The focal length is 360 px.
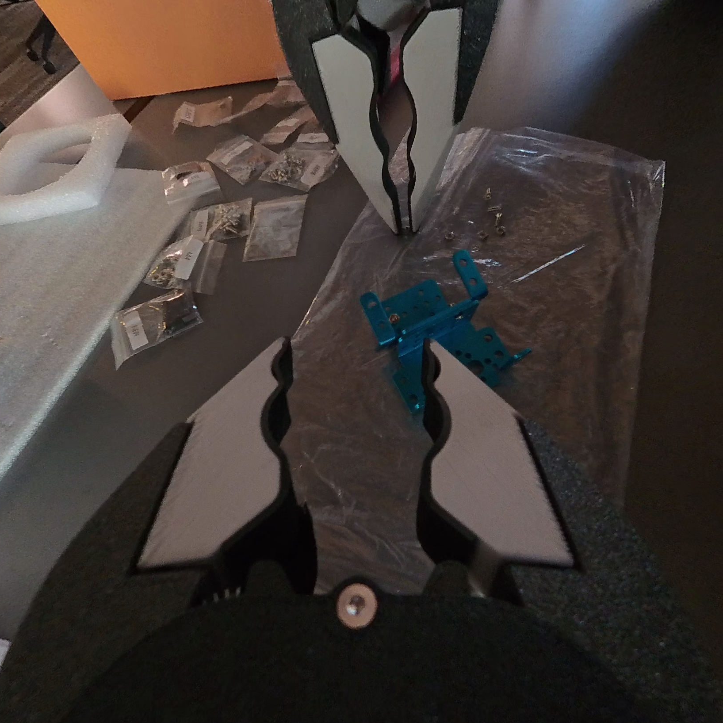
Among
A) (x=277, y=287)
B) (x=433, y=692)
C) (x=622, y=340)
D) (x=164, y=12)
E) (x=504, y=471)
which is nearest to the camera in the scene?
(x=433, y=692)

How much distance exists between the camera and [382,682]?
43mm

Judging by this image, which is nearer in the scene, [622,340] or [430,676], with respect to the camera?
[430,676]

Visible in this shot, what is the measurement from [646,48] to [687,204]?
16.9 cm

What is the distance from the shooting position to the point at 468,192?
0.242m

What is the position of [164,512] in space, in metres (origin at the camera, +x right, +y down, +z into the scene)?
(-0.038, 0.029, 0.068)

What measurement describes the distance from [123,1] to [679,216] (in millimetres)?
464

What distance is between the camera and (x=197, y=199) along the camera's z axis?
0.945 ft

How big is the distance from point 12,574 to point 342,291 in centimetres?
22.5

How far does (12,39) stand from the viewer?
2916mm

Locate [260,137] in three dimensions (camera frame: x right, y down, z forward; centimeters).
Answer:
(-8.7, -19.4, 31.8)

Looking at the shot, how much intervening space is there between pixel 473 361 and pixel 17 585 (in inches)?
9.89

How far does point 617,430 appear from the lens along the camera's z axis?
0.518ft

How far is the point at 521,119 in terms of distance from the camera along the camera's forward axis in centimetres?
26.9

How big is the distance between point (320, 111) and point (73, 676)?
0.214 meters

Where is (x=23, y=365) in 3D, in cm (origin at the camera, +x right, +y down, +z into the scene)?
(-22.0, 0.3, 23.3)

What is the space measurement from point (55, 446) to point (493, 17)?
0.993 ft

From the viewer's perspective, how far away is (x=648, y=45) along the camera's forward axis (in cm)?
28.3

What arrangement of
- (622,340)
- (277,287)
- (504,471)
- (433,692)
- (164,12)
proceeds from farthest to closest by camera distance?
(164,12)
(277,287)
(622,340)
(504,471)
(433,692)

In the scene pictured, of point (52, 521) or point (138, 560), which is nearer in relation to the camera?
point (138, 560)

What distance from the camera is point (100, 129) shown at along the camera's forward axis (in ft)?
1.089

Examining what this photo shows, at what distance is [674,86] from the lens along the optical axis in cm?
25.7

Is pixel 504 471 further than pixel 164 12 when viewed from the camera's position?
No
